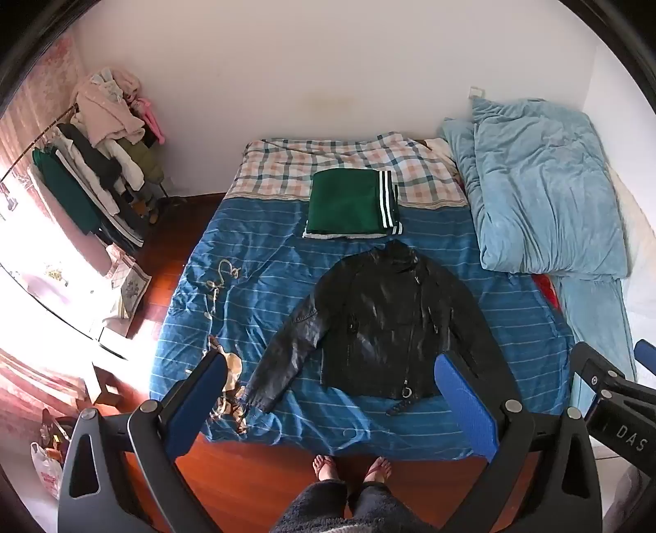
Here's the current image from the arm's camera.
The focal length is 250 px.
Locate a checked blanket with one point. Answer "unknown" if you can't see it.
(287,168)

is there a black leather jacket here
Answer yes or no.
yes

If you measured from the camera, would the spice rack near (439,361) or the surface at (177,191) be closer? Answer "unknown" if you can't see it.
unknown

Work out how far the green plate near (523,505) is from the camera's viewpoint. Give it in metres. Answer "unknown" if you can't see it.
unknown

